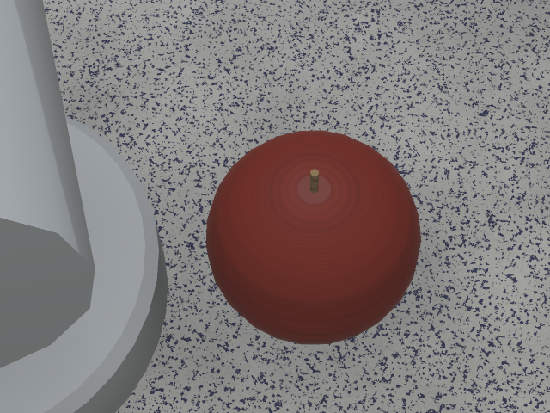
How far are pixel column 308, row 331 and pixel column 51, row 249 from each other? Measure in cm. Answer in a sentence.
The 3D distance between pixel column 308, row 331 and pixel column 51, row 249 comes to 11.1 cm.
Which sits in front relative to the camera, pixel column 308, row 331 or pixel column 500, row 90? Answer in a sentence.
For pixel column 308, row 331 versus pixel column 500, row 90, closer to the camera is pixel column 308, row 331.
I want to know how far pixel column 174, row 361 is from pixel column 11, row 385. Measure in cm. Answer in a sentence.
The vector from pixel column 174, row 361 to pixel column 11, row 385 has a length of 6.1 cm.
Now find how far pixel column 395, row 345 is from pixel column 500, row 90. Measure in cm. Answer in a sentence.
distance from pixel column 500, row 90 to pixel column 395, row 345 is roughly 11.6 cm
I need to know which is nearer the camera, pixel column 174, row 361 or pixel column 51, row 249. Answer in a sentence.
Between pixel column 174, row 361 and pixel column 51, row 249, the one more in the foreground is pixel column 51, row 249.
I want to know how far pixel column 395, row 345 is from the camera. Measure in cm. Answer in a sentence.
The estimated depth of pixel column 395, row 345 from the camera is 36.4 cm.
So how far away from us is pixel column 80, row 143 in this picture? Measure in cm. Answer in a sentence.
By my estimate, pixel column 80, row 143 is 36.5 cm from the camera.
